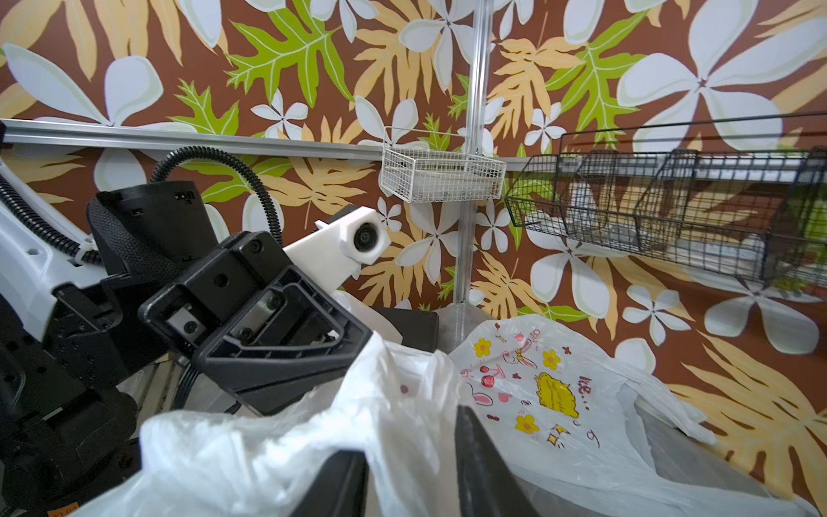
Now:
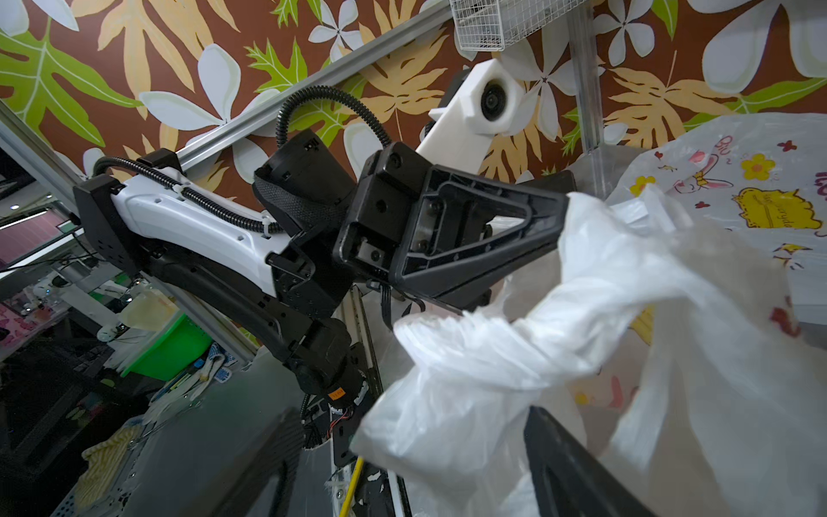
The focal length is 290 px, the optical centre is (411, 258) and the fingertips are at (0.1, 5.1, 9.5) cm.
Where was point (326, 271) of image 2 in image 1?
[135, 328]
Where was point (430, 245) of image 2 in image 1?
[253, 336]
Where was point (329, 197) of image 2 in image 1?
[182, 251]
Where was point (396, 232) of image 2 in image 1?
[226, 311]
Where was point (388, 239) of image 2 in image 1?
[213, 315]
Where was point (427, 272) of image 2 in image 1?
[233, 361]
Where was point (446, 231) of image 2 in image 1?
[276, 327]
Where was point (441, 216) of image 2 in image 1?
[277, 312]
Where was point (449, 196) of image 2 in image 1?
[292, 296]
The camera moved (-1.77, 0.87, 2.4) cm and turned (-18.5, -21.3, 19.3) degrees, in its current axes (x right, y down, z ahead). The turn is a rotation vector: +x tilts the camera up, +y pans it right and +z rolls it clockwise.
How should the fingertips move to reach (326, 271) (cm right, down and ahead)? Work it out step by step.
Match in image 1: (135, 328)
Lens distortion: small, but non-square pixels can throw off triangulation
Estimated depth: about 25.6 cm
Right of the camera = (x - centre x) * depth / focal length = (326 - 411) * 25.6 / 290 = -7.5 cm
Down from the camera = (y - centre y) * depth / focal length = (271 - 258) * 25.6 / 290 = 1.1 cm
Offset = (right, down, depth) - fingertips = (-7.5, 1.1, 25.6) - (0.1, 5.1, 9.5) = (-7.6, -4.0, 16.1) cm
Would the fingertips close on that exact spot? no
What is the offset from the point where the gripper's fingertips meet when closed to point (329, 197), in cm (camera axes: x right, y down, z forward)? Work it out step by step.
Match in image 1: (182, 251)
Lens distortion: small, but non-square pixels can throw off triangulation
Estimated depth: about 21.2 cm
Right of the camera: about -6.0 cm
Down from the camera: about -4.1 cm
Offset = (right, down, depth) - fingertips = (-6.0, -4.1, 21.2) - (0.1, 5.1, 9.5) = (-6.1, -9.2, 11.7) cm
Would the fingertips close on that exact spot? no
